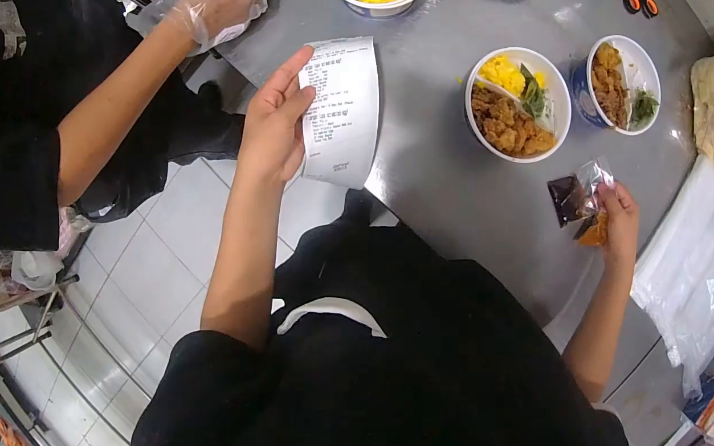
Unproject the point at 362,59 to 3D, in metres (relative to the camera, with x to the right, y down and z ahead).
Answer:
(0.006, -0.156, 0.310)

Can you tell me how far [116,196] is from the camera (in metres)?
0.430

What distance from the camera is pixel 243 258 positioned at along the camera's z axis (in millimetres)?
322

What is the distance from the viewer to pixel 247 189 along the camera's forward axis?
0.302 metres

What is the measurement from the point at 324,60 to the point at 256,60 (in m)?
0.165

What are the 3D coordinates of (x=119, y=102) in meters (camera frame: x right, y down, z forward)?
(-0.241, -0.116, 0.279)

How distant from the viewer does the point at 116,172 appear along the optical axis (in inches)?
16.45

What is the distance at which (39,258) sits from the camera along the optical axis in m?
1.023

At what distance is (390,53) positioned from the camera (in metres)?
0.404

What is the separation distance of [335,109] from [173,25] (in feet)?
0.673

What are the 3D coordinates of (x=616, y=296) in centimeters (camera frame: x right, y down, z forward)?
(32.7, 10.3, 34.9)

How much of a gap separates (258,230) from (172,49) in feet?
0.709

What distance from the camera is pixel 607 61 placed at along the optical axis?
0.309 metres

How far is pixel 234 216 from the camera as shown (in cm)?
31.0

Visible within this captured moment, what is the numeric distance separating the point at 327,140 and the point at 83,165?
0.256m

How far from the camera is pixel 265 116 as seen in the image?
0.968 feet
